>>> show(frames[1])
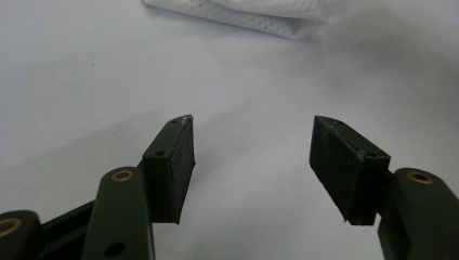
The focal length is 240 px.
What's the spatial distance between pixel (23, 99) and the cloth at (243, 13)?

Estimated: 0.149 metres.

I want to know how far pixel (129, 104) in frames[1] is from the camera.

Approximately 0.135 metres.

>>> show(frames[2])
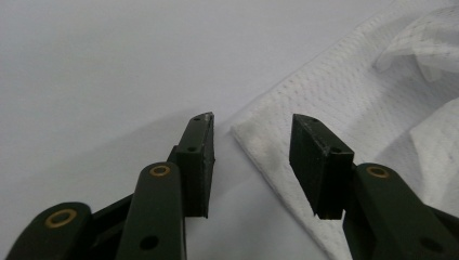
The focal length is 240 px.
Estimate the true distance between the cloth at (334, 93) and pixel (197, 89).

It's about 0.086 metres.

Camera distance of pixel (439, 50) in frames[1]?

Close to 0.279 metres.

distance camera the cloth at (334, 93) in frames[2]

The camera is 0.146 metres from the cloth at (334, 93) in frames[2].

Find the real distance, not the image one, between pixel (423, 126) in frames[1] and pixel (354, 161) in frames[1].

0.202 metres

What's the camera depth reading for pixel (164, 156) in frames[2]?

Close to 0.106 metres.

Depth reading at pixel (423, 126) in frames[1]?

Roughly 0.216 metres from the viewpoint.

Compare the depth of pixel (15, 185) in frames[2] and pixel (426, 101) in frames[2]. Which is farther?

Pixel (426, 101) in frames[2] lies farther out.

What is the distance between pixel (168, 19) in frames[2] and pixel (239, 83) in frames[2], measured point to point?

~0.054 metres

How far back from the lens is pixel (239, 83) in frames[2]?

Roughly 0.130 metres from the viewpoint.

